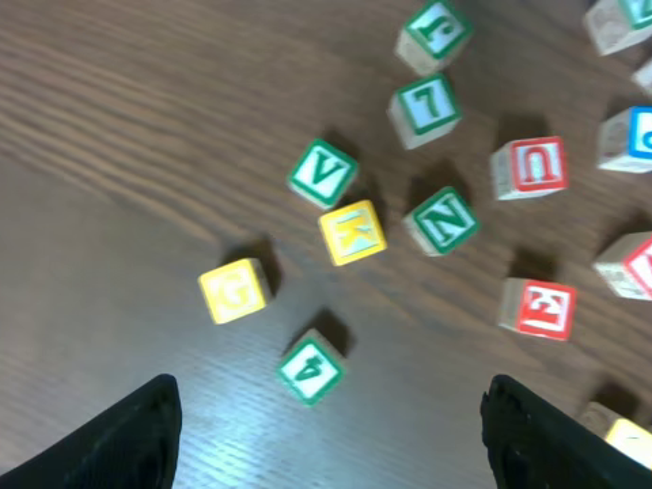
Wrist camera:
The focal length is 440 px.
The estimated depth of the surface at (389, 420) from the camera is 27.5 centimetres.
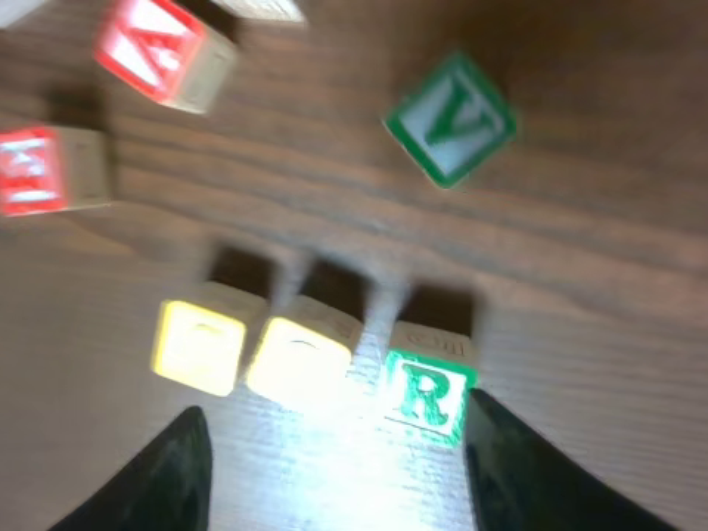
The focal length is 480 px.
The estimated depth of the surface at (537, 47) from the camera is 16.3 centimetres.
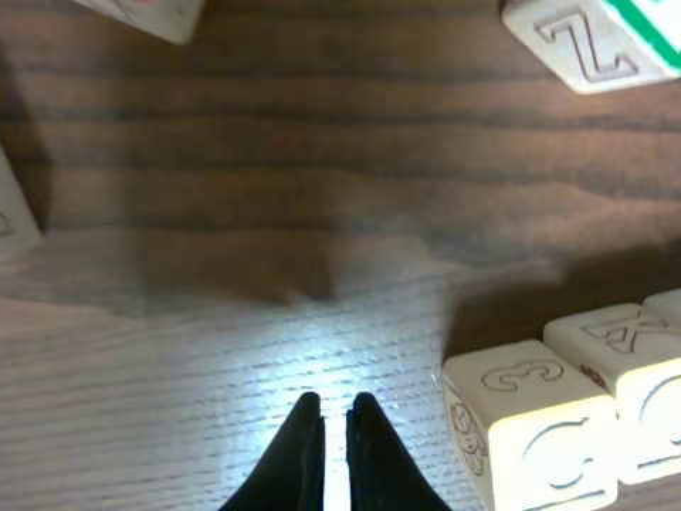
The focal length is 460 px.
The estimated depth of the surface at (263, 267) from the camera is 11.5 centimetres.
